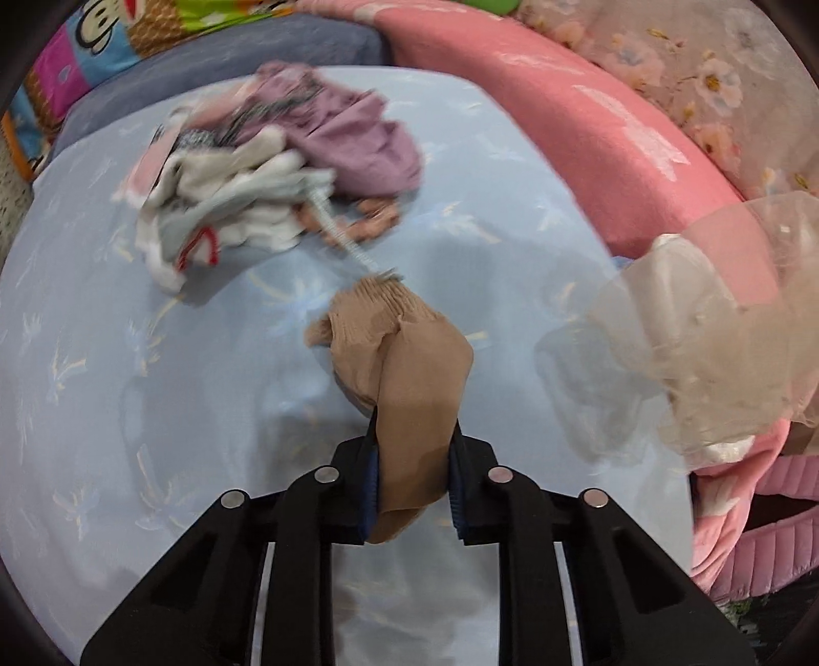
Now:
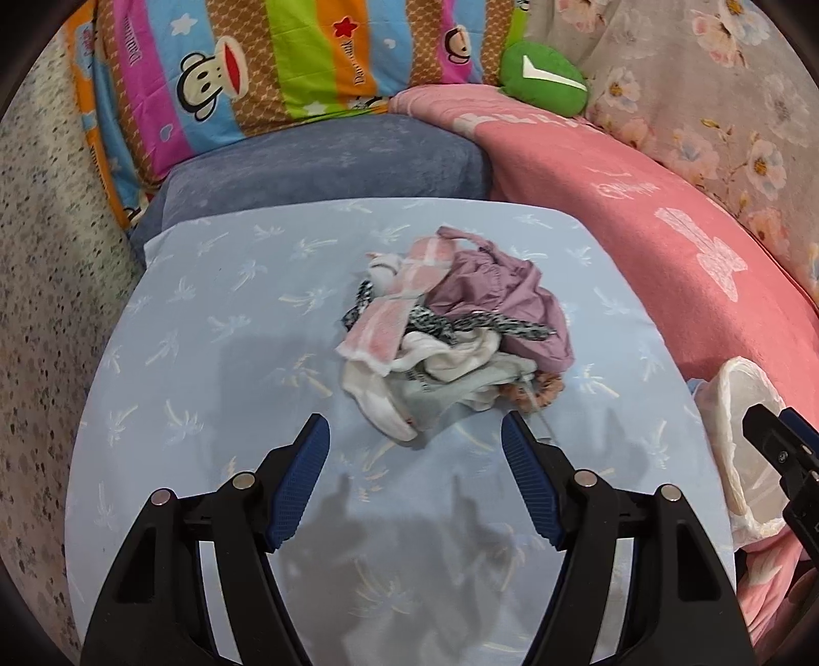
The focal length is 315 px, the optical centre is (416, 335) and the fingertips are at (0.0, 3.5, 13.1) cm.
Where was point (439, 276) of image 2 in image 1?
[235, 102]
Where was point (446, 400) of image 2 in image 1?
[190, 220]
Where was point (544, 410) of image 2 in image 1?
[368, 246]
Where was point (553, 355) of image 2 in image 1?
[372, 171]
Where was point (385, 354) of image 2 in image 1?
[142, 185]
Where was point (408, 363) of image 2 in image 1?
[161, 187]
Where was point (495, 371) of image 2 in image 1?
[266, 181]
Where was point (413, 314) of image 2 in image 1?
[182, 136]
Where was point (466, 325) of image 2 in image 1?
[237, 137]
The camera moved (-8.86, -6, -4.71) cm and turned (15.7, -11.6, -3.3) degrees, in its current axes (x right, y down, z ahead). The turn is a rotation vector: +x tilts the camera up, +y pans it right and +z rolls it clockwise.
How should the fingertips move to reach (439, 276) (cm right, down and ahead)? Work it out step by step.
Same point in image 1: (235, 102)
Lens distortion: too large to triangulate
Depth ≈ 22.6 cm
Right of the camera = (x - centre x) · depth / focal length = (439 - 416) · 22.6 / 315 = 1.7 cm
Down from the camera = (y - centre y) · depth / focal length = (276 - 335) · 22.6 / 315 = -4.2 cm
From the fingertips = (right, down, depth) - fingertips = (1.7, -4.2, 22.6) - (0.0, 3.5, 13.1) = (1.7, -7.7, 9.5) cm
Would closing now pinch that exact spot? no
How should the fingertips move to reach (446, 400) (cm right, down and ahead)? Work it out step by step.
Same point in image 1: (190, 220)
Lens distortion: too large to triangulate
Depth ≈ 18.3 cm
Right of the camera = (x - centre x) · depth / focal length = (446 - 416) · 18.3 / 315 = 1.7 cm
Down from the camera = (y - centre y) · depth / focal length = (400 - 335) · 18.3 / 315 = 3.8 cm
From the fingertips = (right, down, depth) - fingertips = (1.7, 3.8, 18.3) - (0.0, 3.5, 13.1) = (1.7, 0.3, 5.2) cm
Would closing now pinch that exact spot? no
